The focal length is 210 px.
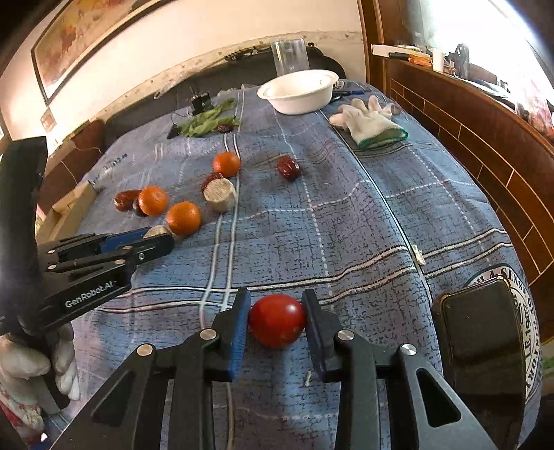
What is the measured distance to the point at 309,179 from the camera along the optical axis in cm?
20.6

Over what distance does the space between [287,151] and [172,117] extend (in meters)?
0.54

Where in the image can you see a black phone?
(483, 343)

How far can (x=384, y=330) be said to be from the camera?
0.321 feet

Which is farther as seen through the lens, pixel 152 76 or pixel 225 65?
pixel 152 76

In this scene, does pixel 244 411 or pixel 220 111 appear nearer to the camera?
pixel 244 411

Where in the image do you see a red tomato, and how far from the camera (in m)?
(277, 324), 0.098 m

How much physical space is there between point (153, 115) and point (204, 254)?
4.967 ft

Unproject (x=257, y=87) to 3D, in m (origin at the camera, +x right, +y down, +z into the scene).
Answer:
(-0.051, -0.463, 0.529)

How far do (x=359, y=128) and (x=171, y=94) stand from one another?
139.6 centimetres

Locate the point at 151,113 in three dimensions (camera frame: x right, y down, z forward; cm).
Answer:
(-86.0, -88.1, 111.7)

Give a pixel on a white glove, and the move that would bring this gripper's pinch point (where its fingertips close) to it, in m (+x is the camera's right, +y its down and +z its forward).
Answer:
[369, 121], offset (0.121, -0.187, 0.094)

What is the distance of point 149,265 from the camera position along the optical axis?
17.5 cm

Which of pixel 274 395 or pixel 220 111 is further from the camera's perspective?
pixel 220 111

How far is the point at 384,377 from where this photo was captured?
0.06 m

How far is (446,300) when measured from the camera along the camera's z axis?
0.10 m

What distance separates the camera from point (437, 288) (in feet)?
0.36

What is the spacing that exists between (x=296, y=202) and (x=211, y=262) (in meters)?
0.09

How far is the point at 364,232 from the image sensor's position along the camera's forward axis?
13.9 cm

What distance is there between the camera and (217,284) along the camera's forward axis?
0.15 metres
